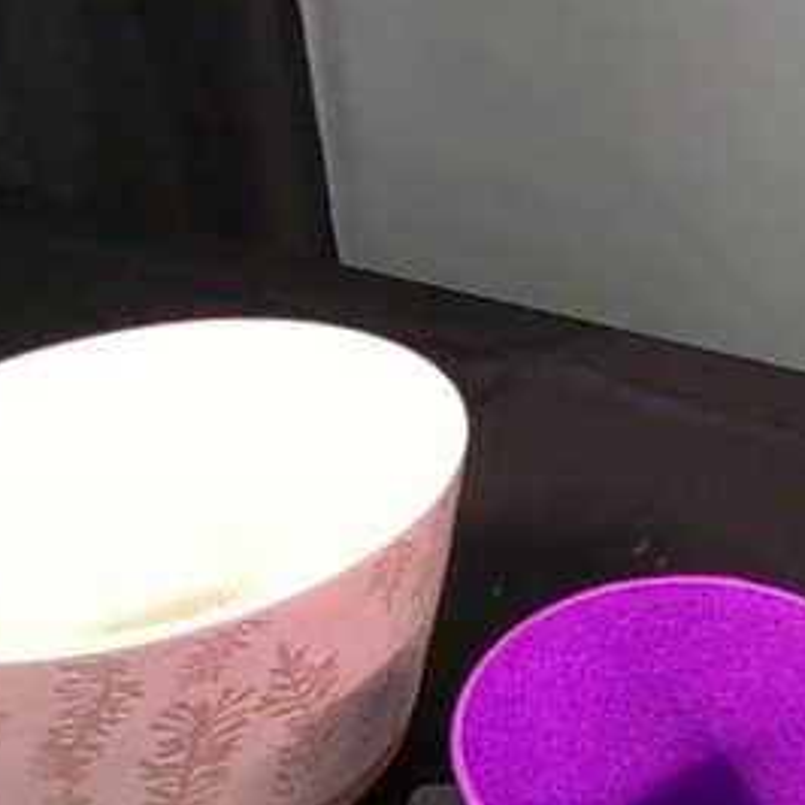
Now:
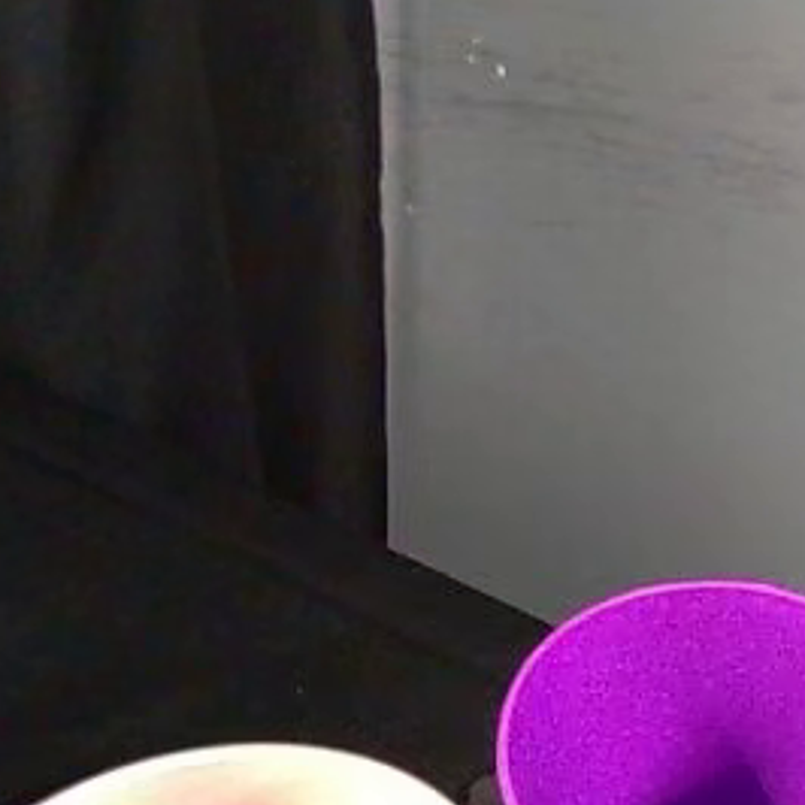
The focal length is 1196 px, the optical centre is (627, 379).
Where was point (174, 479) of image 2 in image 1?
[100, 232]
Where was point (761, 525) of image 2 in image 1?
[722, 253]
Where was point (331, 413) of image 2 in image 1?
[273, 207]
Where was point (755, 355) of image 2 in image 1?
[697, 72]
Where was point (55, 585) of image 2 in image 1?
out of view
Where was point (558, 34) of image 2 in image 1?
out of view
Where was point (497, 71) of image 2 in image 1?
out of view
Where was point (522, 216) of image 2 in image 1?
out of view
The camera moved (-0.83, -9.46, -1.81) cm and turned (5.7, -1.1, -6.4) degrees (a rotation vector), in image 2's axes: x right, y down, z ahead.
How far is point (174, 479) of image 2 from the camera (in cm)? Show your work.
In image 1: (100, 232)
Lens distortion: small
Without the rotation = (100, 232) rotated by (-5.7, 1.1, 6.4) degrees = (145, 297)
Parallax in y = 297 - 479 = -182 px
Pixels from centre = 297 - 379 = -82 px
Depth = (focal length × move down - pixels from centre × move ahead) / parallax = (1196 × (-9.46) - (-82) × (-1.81)) / (-182) = (-11314.16 - 148.42) / (-182) = -11462.58 / (-182) = 63.0 cm
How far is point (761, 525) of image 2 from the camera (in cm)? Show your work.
In image 1: (722, 253)
Lens distortion: small
Without the rotation = (722, 253) rotated by (-5.7, 1.1, 6.4) degrees = (751, 385)
Parallax in y = 385 - 525 = -140 px
Pixels from centre = 385 - 379 = 6 px
Depth = (focal length × move down - pixels from centre × move ahead) / parallax = (1196 × (-9.46) - 6 × (-1.81)) / (-140) = (-11314.16 - (-10.86)) / (-140) = -11303.3 / (-140) = 80.7 cm
